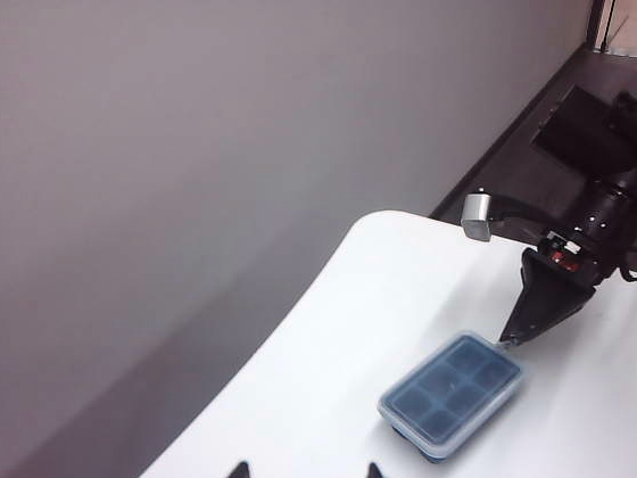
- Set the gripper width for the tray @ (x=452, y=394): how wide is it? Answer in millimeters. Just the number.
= 67
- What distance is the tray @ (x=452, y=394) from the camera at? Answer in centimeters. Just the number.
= 40.5
